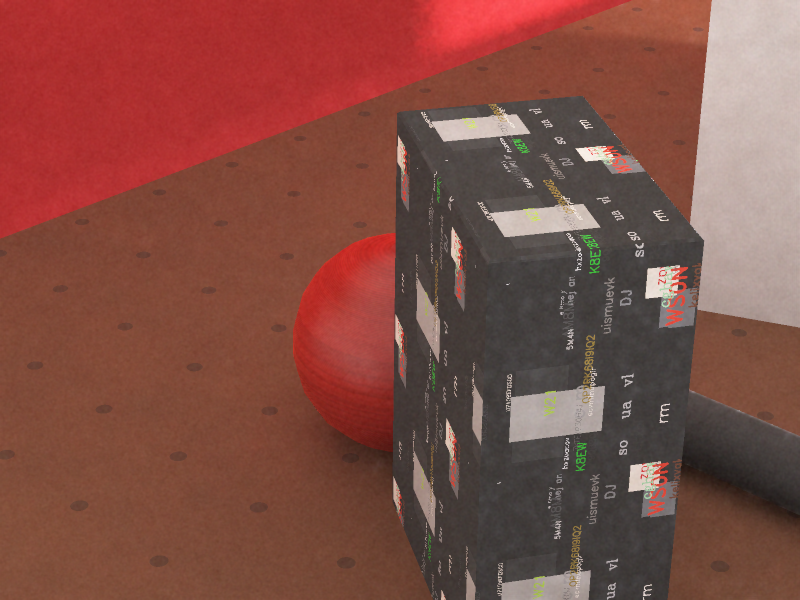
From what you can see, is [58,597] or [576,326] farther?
[58,597]

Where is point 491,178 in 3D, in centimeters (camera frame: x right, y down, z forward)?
(2.6, -3.5, 53.6)

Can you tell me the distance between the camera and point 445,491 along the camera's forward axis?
568mm

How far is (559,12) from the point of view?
1146 mm

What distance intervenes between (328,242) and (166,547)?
8.94 inches

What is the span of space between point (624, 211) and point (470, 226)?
0.145 ft

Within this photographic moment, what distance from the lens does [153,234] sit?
824 millimetres

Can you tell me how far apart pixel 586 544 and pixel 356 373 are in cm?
12.3

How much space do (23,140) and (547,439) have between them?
0.438 m

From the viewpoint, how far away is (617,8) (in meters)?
1.080

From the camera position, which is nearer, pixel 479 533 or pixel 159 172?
pixel 479 533

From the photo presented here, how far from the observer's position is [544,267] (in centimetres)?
49.7

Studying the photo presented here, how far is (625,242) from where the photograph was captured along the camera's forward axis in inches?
19.75

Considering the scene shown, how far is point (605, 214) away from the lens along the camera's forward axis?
1.694 ft

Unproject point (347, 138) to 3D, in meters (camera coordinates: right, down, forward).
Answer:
(-0.026, -0.079, 0.916)

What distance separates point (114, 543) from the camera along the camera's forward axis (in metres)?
0.627

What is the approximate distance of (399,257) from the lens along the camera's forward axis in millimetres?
596

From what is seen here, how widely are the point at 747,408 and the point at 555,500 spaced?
7.52 inches

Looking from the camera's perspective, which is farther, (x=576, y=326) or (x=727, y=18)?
(x=727, y=18)

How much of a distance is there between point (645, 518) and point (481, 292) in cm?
9.4

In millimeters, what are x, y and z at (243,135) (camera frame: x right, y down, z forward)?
(-83, -87, 989)

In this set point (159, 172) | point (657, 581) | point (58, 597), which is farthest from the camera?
point (159, 172)

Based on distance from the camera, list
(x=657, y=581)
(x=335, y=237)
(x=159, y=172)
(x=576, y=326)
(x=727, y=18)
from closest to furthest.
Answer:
1. (x=576, y=326)
2. (x=657, y=581)
3. (x=727, y=18)
4. (x=335, y=237)
5. (x=159, y=172)
